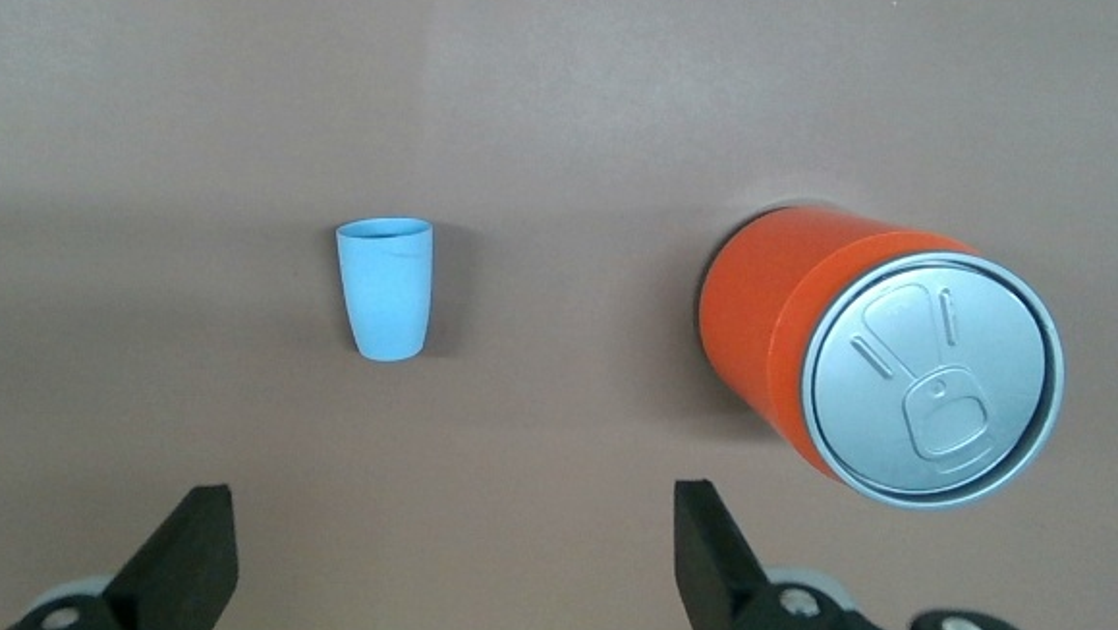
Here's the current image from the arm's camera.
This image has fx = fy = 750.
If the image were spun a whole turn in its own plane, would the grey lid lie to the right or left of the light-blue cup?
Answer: Right.
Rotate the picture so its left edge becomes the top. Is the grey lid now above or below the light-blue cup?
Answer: Below.
